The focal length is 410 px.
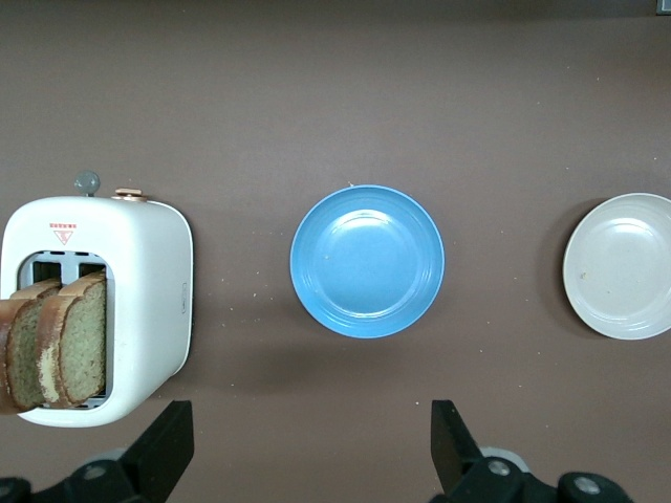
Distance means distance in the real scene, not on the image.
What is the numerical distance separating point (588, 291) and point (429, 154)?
0.292 metres

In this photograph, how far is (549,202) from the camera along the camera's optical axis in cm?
55.1

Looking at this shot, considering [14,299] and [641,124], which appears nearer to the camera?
[14,299]

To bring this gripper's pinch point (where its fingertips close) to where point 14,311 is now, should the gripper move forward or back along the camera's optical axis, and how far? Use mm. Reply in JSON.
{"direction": "forward", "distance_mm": 161}

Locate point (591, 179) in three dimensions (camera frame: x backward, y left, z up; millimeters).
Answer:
(-551, -345, 104)

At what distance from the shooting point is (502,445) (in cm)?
57.7

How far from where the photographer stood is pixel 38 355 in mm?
314

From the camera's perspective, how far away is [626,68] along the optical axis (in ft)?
1.779

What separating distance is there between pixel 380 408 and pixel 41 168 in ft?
1.811

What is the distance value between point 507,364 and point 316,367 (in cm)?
26.9

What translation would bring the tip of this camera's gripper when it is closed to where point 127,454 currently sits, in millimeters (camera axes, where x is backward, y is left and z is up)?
(49, 51, 5)

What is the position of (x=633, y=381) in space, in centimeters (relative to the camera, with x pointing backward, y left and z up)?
(-57.7, -42.3, -18.1)

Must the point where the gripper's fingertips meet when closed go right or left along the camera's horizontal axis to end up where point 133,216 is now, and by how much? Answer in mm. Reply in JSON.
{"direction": "left", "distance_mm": 190}

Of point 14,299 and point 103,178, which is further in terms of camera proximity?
point 103,178

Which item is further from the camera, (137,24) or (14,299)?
(137,24)

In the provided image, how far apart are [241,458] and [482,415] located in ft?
1.130

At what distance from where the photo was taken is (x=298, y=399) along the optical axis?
560 mm

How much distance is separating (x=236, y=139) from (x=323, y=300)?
0.785 feet

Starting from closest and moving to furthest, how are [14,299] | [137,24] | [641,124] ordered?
[14,299] → [137,24] → [641,124]

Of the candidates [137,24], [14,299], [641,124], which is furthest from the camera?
[641,124]

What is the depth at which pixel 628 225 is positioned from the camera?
21.72 inches

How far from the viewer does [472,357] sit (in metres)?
0.566

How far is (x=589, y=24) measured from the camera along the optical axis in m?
0.536

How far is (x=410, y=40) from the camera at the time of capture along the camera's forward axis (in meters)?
0.528

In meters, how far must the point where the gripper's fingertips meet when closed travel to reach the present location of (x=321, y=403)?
0.422

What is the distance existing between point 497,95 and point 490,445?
0.487m

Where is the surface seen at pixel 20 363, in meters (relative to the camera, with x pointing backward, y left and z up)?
(-0.330, 0.262, -0.088)
